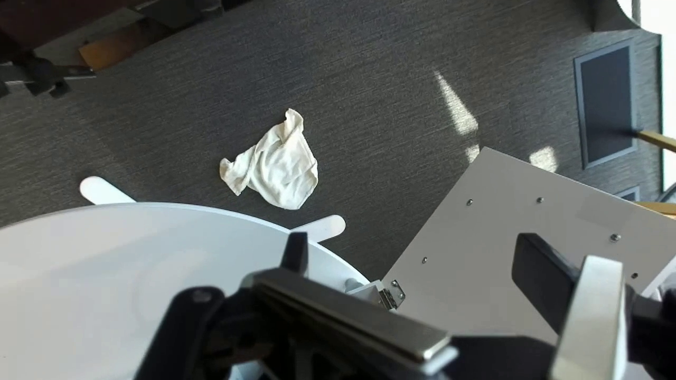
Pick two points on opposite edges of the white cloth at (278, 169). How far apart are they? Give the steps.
Actual size ~ 26.8 cm
Endpoints: (257, 142), (303, 202)
Size in the image = sqrt((303 - 257)**2 + (202 - 142)**2) = 76 px
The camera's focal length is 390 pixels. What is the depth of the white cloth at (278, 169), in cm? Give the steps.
Distance from the camera = focal length * actual size / size in the image = 390 * 26.8 / 76 = 137.5 cm
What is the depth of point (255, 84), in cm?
125.1
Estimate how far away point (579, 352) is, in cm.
8.2
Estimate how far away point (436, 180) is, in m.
1.494
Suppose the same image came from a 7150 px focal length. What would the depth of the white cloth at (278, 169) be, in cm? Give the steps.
Distance from the camera = focal length * actual size / size in the image = 7150 * 26.8 / 76 = 2521.3 cm
